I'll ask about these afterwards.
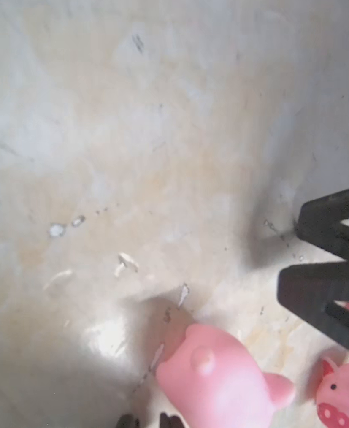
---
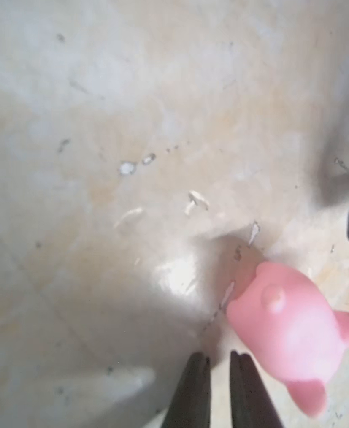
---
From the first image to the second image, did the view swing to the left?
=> yes
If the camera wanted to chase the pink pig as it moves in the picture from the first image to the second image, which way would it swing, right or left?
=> right
